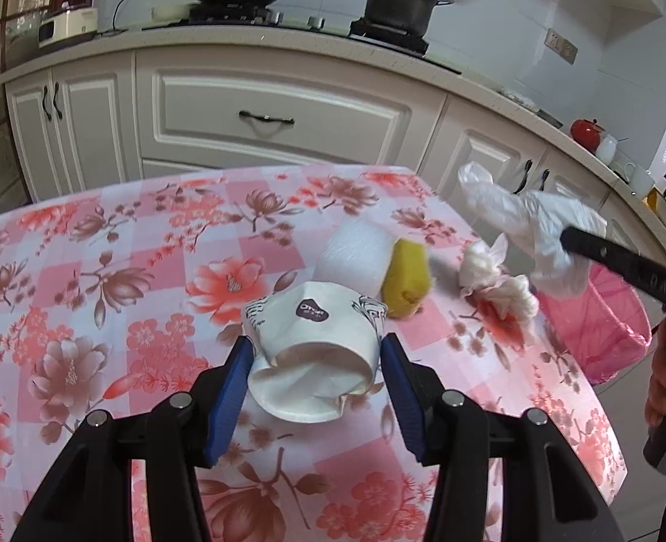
Distance from the crushed white paper cup seen at (314,343) to the white foam block seen at (358,255)?
Answer:
13.0 centimetres
Is the gap between the camera and the crushed white paper cup seen at (314,343) smaller than 20 centimetres? Yes or no?
Answer:
yes
What is the depth value of the yellow sponge seen at (406,284)?
Answer:
24.0 centimetres
I wonder if the spot at pixel (212,132) is further away from the camera than the floral table seen at (76,289). Yes or no?
Answer:
yes
depth check: the white foam block seen at (358,255) vs the spot at pixel (350,452), which is farther
Answer:
the white foam block seen at (358,255)
Estimate the distance from the camera to the spot at pixel (217,62).
Answer:
50.0 centimetres
Given the spot at pixel (529,373) and the spot at pixel (138,67), return the one closer to the camera.
Answer:
the spot at pixel (529,373)
Kindly provide the distance between the yellow sponge seen at (406,284) and the floral table seen at (76,289).
Answer:
30.0 centimetres
